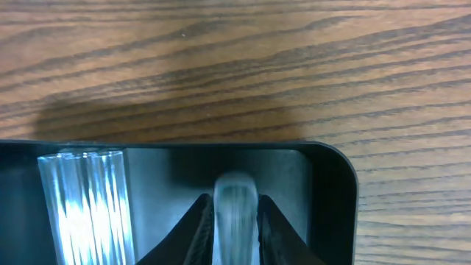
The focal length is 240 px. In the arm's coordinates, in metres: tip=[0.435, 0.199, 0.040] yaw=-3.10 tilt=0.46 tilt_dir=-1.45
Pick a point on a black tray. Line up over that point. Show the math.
Black tray: at (290, 166)
Spot straight below the gripper: (237, 191)
Error right in the image ≈ 0.032 m
Error up in the image ≈ 0.009 m
Image right, in the arm's axes = (cos(yaw), sin(yaw)) = (cos(-3.10), sin(-3.10)) = (-0.999, -0.042)
Image up, in the arm's axes = (-sin(yaw), cos(yaw)) = (0.042, -0.999)
Move = error right * image right + error up * image up = 0.032 * (-0.999, -0.042) + 0.009 * (0.042, -0.999) = (-0.032, -0.010) m
Target = tip + move = (0.435, 0.199) + (-0.032, -0.010) = (0.403, 0.189) m
Length of the move = sqrt((-0.032)^2 + (-0.010)^2) = 0.034 m
Lined up before the move (within 0.02 m)? 0.034 >= 0.02, so no
